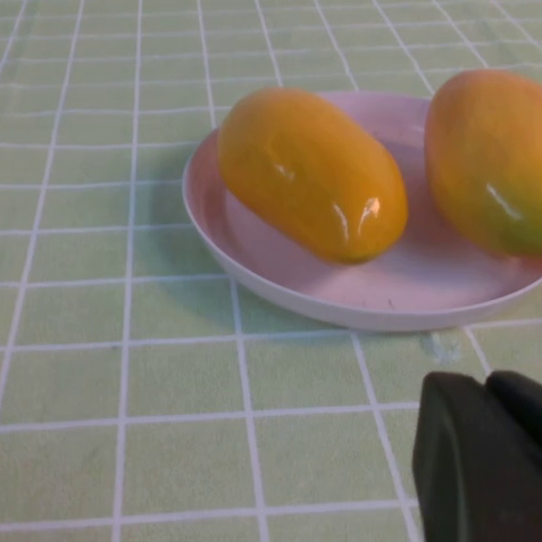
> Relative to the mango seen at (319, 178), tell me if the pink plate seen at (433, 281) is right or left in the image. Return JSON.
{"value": "right"}
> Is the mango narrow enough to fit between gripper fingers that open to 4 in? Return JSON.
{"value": true}
